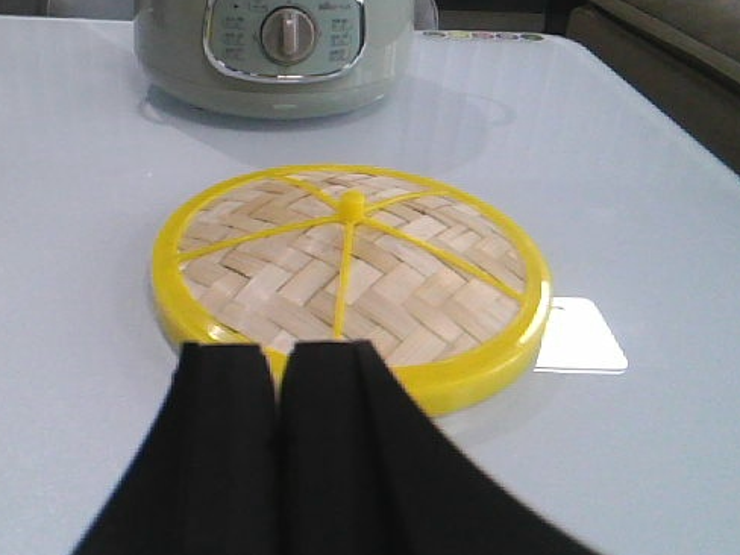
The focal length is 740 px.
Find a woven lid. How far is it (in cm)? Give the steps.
Position in the image: (279, 258)
Edges: (165, 228), (544, 325)
Apparent size = √((544 - 165)² + (325 - 228)²) = 391 px
Real size ≈ 21.1 cm
Depth = focal length · real size / apparent size = 740 · 21.1 / 391 = 39.9 cm
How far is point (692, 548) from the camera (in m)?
0.29
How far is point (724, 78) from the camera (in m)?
1.18
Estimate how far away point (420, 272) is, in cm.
38.4
